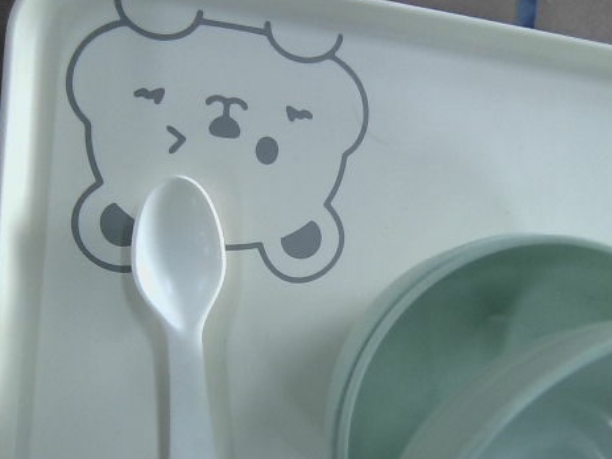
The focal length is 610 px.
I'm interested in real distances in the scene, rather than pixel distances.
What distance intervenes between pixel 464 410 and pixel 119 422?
0.433 ft

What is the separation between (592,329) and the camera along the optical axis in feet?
0.582

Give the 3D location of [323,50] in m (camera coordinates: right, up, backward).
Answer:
(0.007, 0.070, -0.245)

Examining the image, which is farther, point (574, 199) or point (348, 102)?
point (574, 199)

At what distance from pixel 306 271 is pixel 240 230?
31 millimetres

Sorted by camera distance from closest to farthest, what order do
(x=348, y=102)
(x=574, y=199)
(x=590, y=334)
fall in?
(x=590, y=334)
(x=348, y=102)
(x=574, y=199)

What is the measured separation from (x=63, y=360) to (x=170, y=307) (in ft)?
0.143

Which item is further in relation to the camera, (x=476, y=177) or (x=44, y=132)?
(x=476, y=177)

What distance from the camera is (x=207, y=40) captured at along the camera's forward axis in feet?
0.769

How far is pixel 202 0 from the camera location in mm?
233

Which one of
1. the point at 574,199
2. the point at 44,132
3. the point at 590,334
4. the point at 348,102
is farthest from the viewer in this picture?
the point at 574,199

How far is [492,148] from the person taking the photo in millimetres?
263

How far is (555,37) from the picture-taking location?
0.858ft

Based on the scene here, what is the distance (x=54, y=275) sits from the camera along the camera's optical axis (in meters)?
0.224

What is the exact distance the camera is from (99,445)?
228mm

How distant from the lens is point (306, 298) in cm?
24.5

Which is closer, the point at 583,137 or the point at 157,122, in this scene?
the point at 157,122

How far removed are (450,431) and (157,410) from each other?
0.120 meters

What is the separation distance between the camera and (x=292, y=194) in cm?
24.3

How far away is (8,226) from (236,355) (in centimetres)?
9.4

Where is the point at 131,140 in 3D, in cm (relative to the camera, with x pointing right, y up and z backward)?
(-6.4, 3.3, -22.9)

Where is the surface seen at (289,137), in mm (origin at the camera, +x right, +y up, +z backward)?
(-6, 36, -242)

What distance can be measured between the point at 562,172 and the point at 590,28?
66 mm
